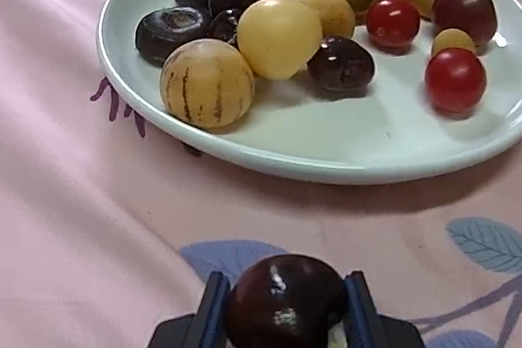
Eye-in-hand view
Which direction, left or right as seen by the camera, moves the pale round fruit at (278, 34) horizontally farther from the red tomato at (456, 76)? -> left
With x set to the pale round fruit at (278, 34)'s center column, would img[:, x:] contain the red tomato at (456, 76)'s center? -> yes
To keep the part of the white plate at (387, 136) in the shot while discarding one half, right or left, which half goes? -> left
